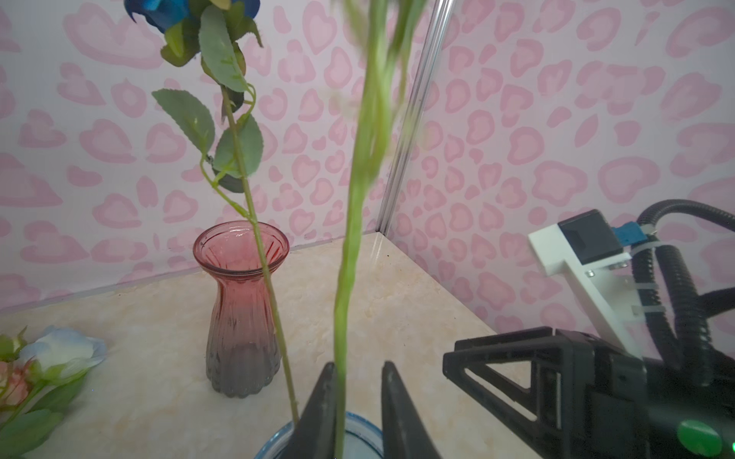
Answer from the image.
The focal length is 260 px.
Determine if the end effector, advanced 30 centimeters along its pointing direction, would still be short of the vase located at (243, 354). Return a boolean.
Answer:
false
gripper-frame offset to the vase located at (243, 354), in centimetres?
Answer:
14.0 left, 18.7 down, 16.2 forward
